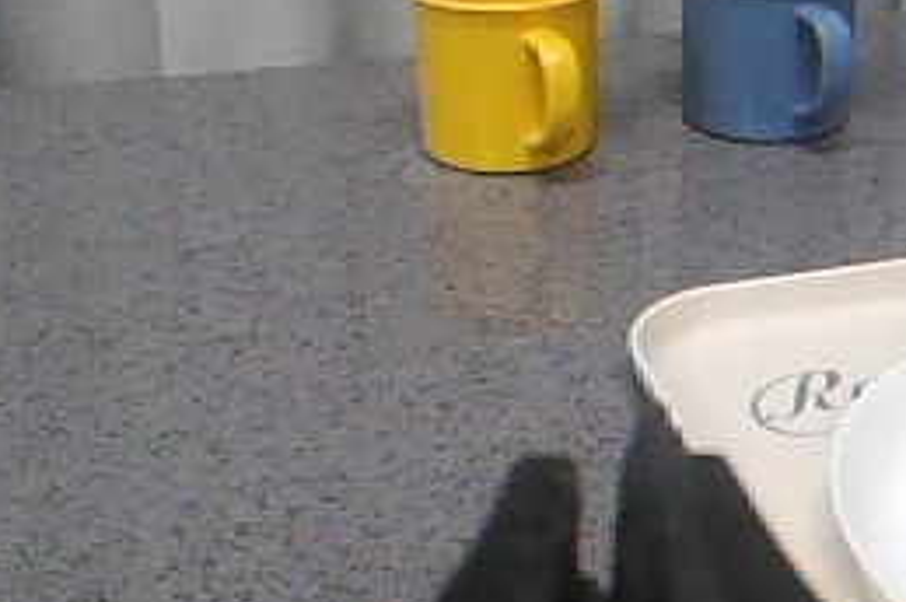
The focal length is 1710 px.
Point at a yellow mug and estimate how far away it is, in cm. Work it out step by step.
Location: (505, 15)
Edges: (418, 59), (596, 59)
Apparent size = 596 - 418 = 178 px
True size ≈ 6.7 cm
Depth = focal length × true size / apparent size = 1710 × 6.7 / 178 = 64.4 cm
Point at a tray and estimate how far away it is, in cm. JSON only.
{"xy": [753, 365], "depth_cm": 50.2}
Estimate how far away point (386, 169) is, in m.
0.65
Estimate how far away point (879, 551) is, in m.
0.40
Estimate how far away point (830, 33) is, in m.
0.64
